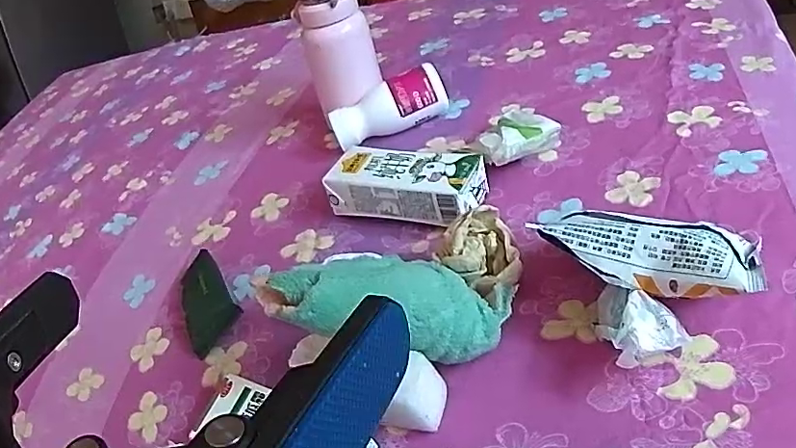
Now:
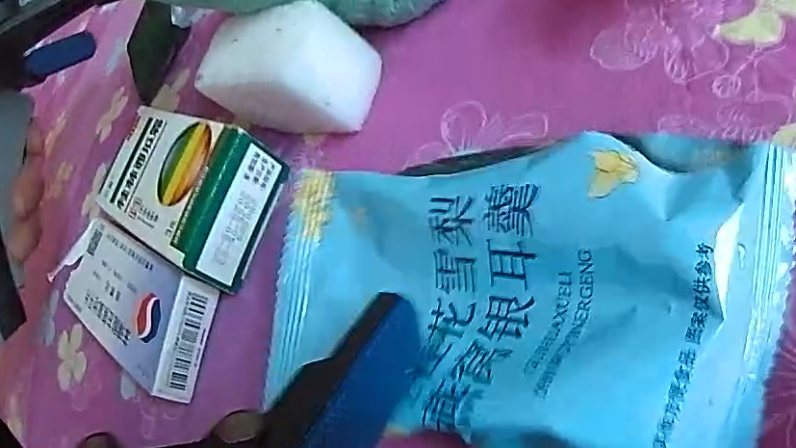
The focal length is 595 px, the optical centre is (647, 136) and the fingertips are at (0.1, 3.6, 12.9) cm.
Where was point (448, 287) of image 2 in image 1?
out of view
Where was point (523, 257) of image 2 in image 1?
out of view
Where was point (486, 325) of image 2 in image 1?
out of view
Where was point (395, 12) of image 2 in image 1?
[457, 358]
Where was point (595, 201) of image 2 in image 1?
out of view
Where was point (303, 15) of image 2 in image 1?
[417, 364]
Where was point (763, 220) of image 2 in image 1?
out of view
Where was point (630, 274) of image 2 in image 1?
out of view
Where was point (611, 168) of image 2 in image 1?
out of view
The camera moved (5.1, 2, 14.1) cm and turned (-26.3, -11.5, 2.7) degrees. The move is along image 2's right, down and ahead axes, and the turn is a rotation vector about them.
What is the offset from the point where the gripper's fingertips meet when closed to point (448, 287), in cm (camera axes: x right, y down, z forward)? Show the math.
Match in image 1: out of view, so can't triangulate
Estimated depth ≈ 11.9 cm
Right of the camera ≈ -4.2 cm
Down from the camera ≈ 3.2 cm
From the fingertips = (right, down, depth) - fingertips = (-4.2, 3.2, 11.9) - (0.1, 3.6, 12.9) = (-4.3, -0.4, -1.0) cm
If I closed now, would that point be between the fingertips? maybe
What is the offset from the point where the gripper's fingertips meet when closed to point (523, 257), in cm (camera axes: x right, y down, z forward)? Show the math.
Match in image 1: out of view, so can't triangulate
Estimated depth ≈ 11.3 cm
Right of the camera = (x - centre x) · depth / focal length = (523 - 647) · 11.3 / 595 = -2.4 cm
Down from the camera = (y - centre y) · depth / focal length = (257 - 136) · 11.3 / 595 = 2.3 cm
From the fingertips = (right, down, depth) - fingertips = (-2.4, 2.3, 11.3) - (0.1, 3.6, 12.9) = (-2.5, -1.3, -1.6) cm
If I closed now, would that point be between the fingertips? maybe
